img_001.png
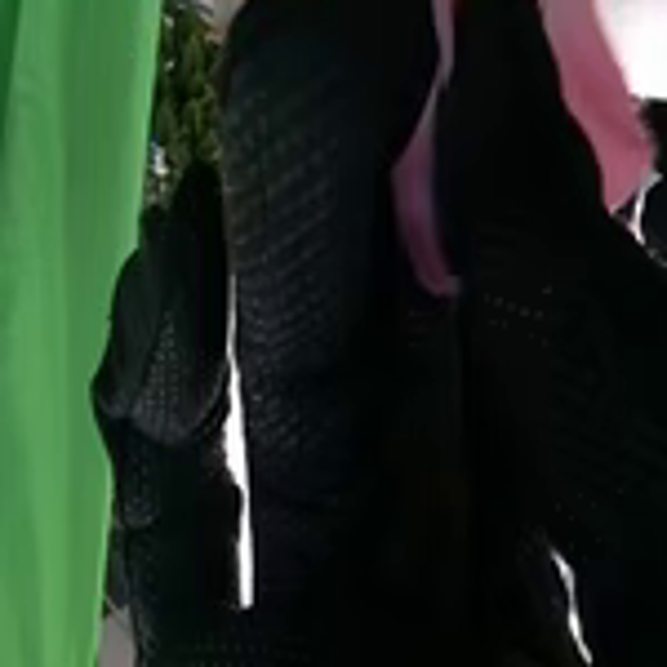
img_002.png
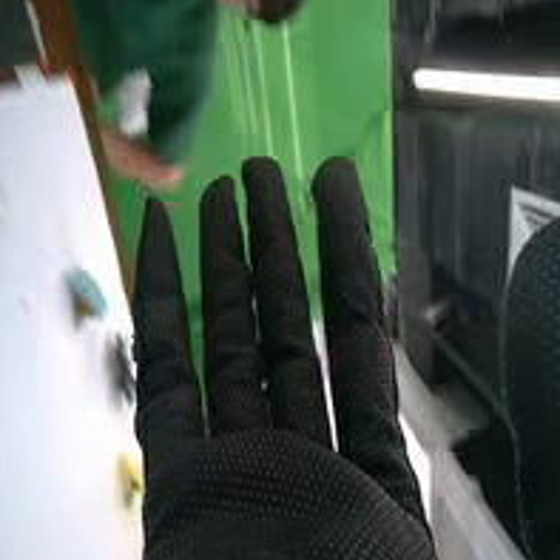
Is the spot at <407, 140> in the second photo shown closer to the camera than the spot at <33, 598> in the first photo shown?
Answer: no
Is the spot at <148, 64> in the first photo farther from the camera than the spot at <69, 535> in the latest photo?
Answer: yes
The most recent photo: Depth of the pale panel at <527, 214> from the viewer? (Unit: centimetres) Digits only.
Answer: 187
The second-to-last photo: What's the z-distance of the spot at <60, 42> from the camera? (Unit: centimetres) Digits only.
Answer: 115
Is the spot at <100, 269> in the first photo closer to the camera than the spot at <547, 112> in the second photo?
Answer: yes
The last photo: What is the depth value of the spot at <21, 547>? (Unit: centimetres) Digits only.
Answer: 18
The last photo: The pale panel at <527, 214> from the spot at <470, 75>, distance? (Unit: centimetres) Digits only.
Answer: 55
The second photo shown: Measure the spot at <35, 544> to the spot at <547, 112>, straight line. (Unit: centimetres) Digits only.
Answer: 231
